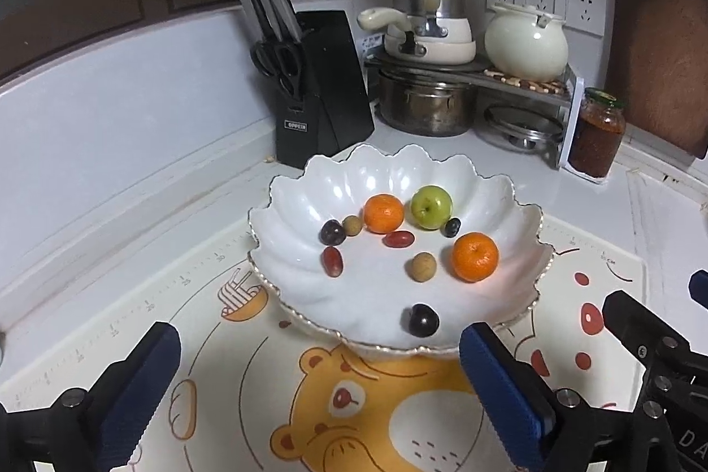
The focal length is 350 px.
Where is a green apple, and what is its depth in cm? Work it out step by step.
Location: (431, 203)
Opposite edges: (416, 192), (445, 221)
Apparent span = √((445 − 416)² + (221 − 192)²) = 41 px
Real span ≈ 4.5 cm
Depth = focal length × real span ÷ apparent span = 350 × 4.5 ÷ 41 = 38.4 cm
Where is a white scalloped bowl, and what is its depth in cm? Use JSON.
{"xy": [359, 308], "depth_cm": 30.7}
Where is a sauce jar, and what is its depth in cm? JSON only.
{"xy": [601, 119], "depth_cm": 41.0}
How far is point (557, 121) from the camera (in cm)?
53.3
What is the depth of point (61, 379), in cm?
25.2
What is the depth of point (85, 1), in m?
0.30
